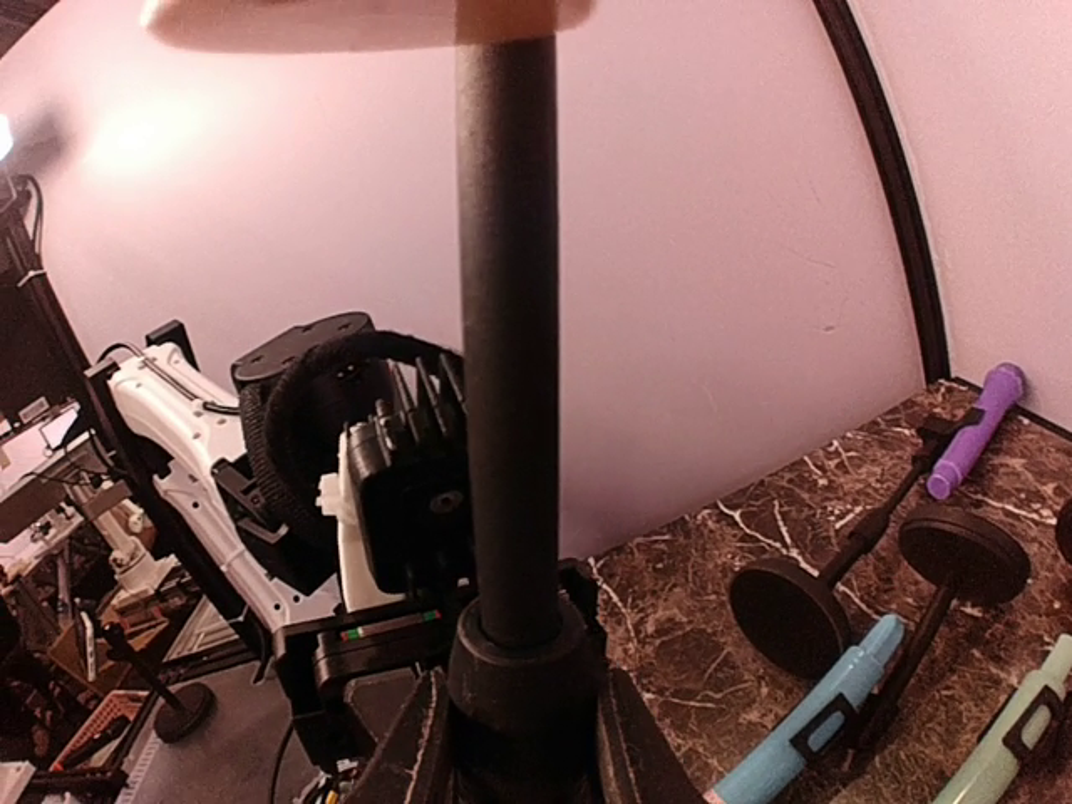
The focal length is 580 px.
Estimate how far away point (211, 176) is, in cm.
53.2
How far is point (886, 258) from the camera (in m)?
0.60
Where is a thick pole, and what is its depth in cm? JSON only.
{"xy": [508, 121], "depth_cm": 5.7}
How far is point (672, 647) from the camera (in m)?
0.47
